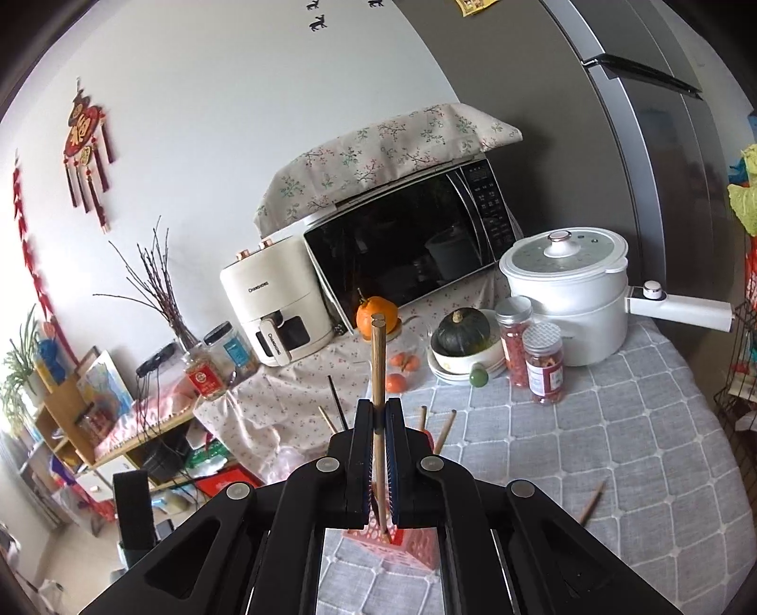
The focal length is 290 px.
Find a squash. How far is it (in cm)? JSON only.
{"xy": [463, 331], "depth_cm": 49.3}
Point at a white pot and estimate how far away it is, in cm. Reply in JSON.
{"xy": [571, 272], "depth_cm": 33.2}
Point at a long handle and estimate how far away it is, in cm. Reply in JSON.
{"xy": [377, 323], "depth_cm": 13.4}
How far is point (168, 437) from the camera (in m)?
0.81
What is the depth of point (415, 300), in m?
0.66
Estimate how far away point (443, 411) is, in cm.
48.3
